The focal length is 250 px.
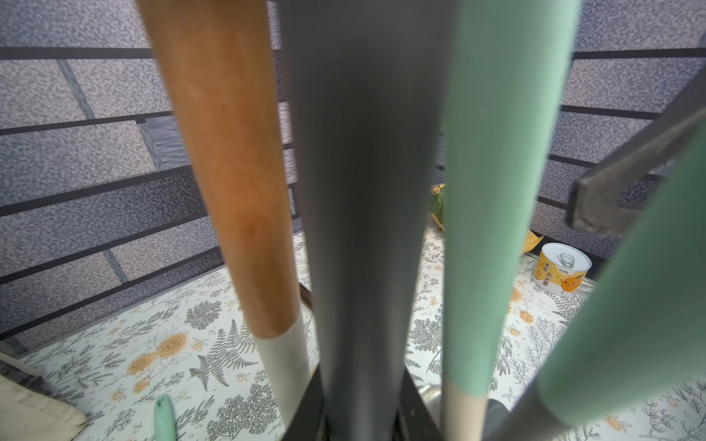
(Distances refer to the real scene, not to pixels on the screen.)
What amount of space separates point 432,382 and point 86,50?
25.66 inches

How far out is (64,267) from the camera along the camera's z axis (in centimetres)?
41.0

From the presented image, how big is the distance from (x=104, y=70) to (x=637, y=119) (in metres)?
0.865

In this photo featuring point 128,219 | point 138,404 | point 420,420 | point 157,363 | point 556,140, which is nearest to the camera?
point 420,420

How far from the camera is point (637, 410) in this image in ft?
1.020

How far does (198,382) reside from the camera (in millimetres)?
349

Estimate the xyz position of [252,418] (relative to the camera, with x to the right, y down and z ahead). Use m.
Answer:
(-0.132, 0.236, 0.312)

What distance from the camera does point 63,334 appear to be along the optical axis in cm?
43.0

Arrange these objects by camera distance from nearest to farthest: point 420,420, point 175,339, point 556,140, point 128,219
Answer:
point 420,420 → point 175,339 → point 128,219 → point 556,140

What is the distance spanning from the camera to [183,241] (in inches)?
20.35

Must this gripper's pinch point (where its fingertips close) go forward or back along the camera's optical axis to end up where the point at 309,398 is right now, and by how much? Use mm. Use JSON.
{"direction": "back", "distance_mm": 21}

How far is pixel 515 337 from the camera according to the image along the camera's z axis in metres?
0.396

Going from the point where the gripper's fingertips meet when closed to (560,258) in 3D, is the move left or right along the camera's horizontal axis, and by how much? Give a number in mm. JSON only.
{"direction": "right", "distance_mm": 375}

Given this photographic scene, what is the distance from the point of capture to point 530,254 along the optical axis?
564 mm

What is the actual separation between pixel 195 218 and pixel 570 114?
78.8 centimetres

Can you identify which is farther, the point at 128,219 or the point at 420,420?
the point at 128,219

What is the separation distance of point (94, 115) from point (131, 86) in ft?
0.219

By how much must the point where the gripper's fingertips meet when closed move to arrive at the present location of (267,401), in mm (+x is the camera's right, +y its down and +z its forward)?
(-119, 176, 232)

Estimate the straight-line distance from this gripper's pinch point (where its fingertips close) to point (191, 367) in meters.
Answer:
0.398

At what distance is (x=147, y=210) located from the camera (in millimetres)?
458

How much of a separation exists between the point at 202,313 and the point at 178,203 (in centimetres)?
20.6

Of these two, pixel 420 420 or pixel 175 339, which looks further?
pixel 175 339

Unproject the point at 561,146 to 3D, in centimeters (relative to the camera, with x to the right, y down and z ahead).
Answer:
(42.9, -14.4, 51.9)

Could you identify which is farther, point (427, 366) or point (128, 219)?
point (128, 219)

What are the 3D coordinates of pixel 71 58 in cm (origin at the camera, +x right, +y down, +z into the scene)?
(-39.6, -20.8, 34.3)

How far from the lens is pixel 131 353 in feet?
1.268

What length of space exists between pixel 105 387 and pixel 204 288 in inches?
7.14
